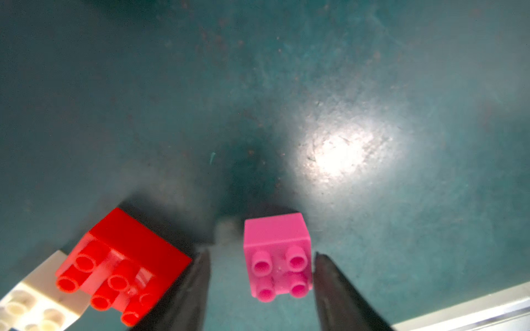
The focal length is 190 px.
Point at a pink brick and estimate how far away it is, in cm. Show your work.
Location: (277, 244)
Edge pixels: (246, 262), (310, 253)
Size in the image = √((310 − 246)² + (262 − 253)²) = 65 px
Actual size ≈ 2.8 cm
Distance from the camera = focal length × actual size ÷ size in the image = 190 × 2.8 ÷ 65 = 8.2 cm
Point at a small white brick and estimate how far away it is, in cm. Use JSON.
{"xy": [43, 305], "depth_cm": 8.7}
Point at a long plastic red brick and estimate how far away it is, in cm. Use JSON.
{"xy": [124, 266], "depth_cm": 7.8}
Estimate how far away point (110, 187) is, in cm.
9.3
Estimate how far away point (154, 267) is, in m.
0.083
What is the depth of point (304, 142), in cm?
8.9
